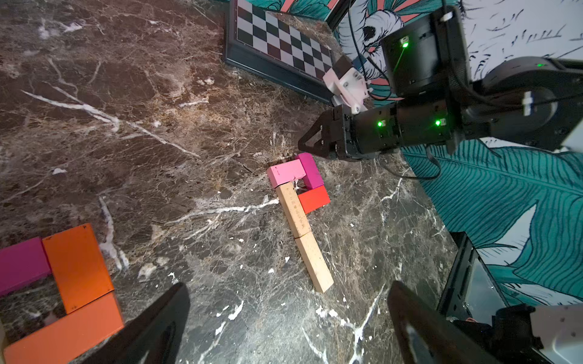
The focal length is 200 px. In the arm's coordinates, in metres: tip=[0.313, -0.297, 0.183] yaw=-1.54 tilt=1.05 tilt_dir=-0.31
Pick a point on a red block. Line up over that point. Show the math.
Red block: at (314, 199)
Spot straight below the gripper: (208, 293)
Gap right in the image ≈ 0.138 m
Gap up in the image ≈ 0.125 m
Image right, in the arm's axes = (cos(yaw), sin(yaw)) = (cos(-1.54), sin(-1.54)) = (0.031, -1.000)
Image up, in the arm's axes = (-sin(yaw), cos(yaw)) = (1.000, 0.031)
Move = gap right × image right + gap up × image up = 0.138 × (0.031, -1.000) + 0.125 × (1.000, 0.031) = (0.129, -0.134) m
New position = tip + move = (0.313, -0.297) + (0.129, -0.134) = (0.442, -0.431) m
Length of the move = √(0.129² + (-0.134)²) = 0.186 m
Lined up already (within 0.02 m)? 0.186 ≥ 0.02, so no
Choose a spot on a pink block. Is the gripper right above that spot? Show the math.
Pink block: at (286, 172)
Spot straight below the gripper: (208, 293)
Gap right in the image ≈ 0.086 m
Gap up in the image ≈ 0.155 m
Image right, in the arm's axes = (cos(yaw), sin(yaw)) = (cos(-1.54), sin(-1.54)) = (0.031, -1.000)
Image up, in the arm's axes = (-sin(yaw), cos(yaw)) = (1.000, 0.031)
Move = gap right × image right + gap up × image up = 0.086 × (0.031, -1.000) + 0.155 × (1.000, 0.031) = (0.158, -0.081) m
New position = tip + move = (0.313, -0.297) + (0.158, -0.081) = (0.471, -0.378) m
Length of the move = √(0.158² + (-0.081)²) = 0.178 m
Lined up (within 0.02 m)? 0.178 ≥ 0.02, so no
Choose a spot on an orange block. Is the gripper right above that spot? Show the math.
Orange block: at (71, 248)
Spot straight below the gripper: (208, 293)
Gap right in the image ≈ -0.120 m
Gap up in the image ≈ 0.031 m
Image right, in the arm's axes = (cos(yaw), sin(yaw)) = (cos(-1.54), sin(-1.54)) = (0.031, -1.000)
Image up, in the arm's axes = (-sin(yaw), cos(yaw)) = (1.000, 0.031)
Move = gap right × image right + gap up × image up = -0.120 × (0.031, -1.000) + 0.031 × (1.000, 0.031) = (0.027, 0.121) m
New position = tip + move = (0.313, -0.297) + (0.027, 0.121) = (0.340, -0.176) m
Length of the move = √(0.027² + 0.121²) = 0.124 m
Lined up (within 0.02 m)? 0.124 ≥ 0.02, so no
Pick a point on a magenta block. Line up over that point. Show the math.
Magenta block: at (312, 180)
Spot straight below the gripper: (208, 293)
Gap right in the image ≈ 0.137 m
Gap up in the image ≈ 0.156 m
Image right, in the arm's axes = (cos(yaw), sin(yaw)) = (cos(-1.54), sin(-1.54)) = (0.031, -1.000)
Image up, in the arm's axes = (-sin(yaw), cos(yaw)) = (1.000, 0.031)
Move = gap right × image right + gap up × image up = 0.137 × (0.031, -1.000) + 0.156 × (1.000, 0.031) = (0.160, -0.132) m
New position = tip + move = (0.313, -0.297) + (0.160, -0.132) = (0.473, -0.429) m
Length of the move = √(0.160² + (-0.132)²) = 0.207 m
Lined up already (within 0.02 m)? 0.207 ≥ 0.02, so no
